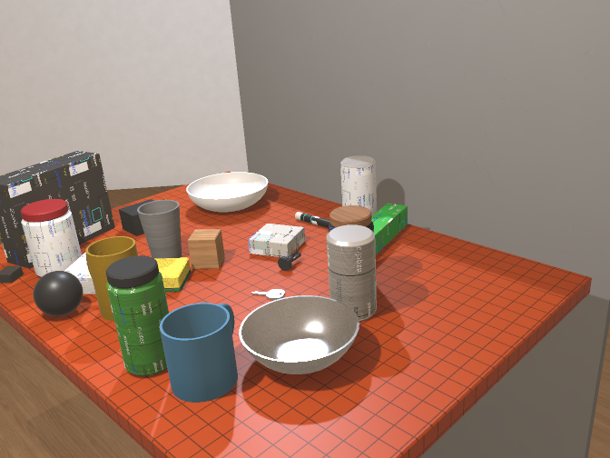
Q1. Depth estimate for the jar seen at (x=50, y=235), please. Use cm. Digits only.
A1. 97.8

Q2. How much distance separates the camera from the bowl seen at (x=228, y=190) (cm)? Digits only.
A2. 132.6

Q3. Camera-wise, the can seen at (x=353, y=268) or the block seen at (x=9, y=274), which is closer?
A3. can

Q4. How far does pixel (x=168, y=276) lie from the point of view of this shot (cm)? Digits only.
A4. 93.0

